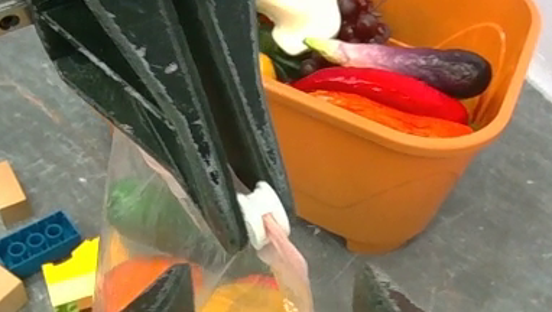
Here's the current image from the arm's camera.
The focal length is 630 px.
Which of the spot at pixel column 7, row 100 and the spot at pixel column 177, row 132 is at the greater distance from the camera? -> the spot at pixel column 7, row 100
Depth reading at the spot at pixel column 122, row 98? -> around 17.5 cm
Hey, which is nearer the camera, the spot at pixel column 489, row 191 or the spot at pixel column 101, row 41? -> the spot at pixel column 101, row 41
What's the straight distance from the spot at pixel column 101, row 41 over to the spot at pixel column 177, row 132? -> around 3.2 cm
What's the range from the camera to the spot at pixel column 356, row 136? -> around 44.4 cm
